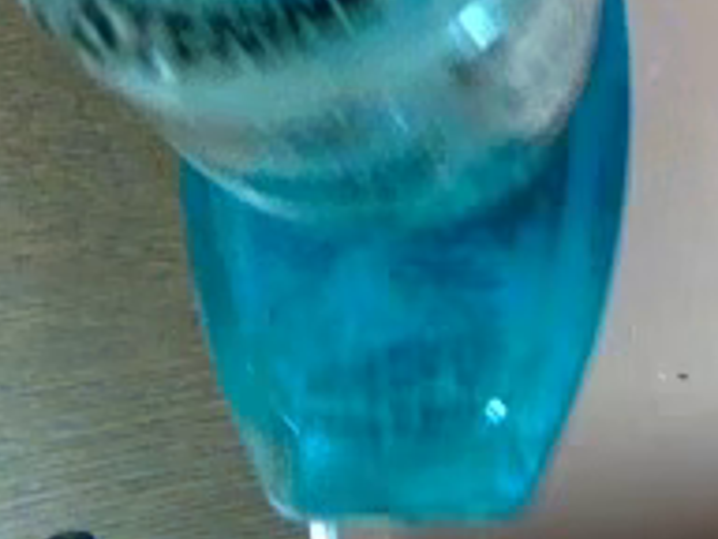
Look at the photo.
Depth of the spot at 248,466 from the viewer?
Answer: 0.255 metres
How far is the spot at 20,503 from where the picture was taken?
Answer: 0.261 metres
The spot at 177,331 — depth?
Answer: 0.249 metres
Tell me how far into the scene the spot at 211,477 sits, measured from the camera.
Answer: 0.256 metres
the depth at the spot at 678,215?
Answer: 0.238 metres
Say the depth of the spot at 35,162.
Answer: 0.244 metres
